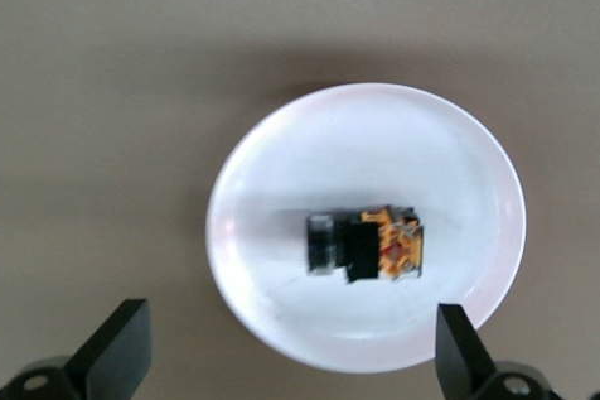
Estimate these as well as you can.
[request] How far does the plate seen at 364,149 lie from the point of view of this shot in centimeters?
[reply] Roughly 28.8 cm.
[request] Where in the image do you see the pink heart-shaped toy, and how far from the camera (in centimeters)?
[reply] I'd need a view that shows the pink heart-shaped toy, and this one doesn't.
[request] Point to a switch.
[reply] 367,244
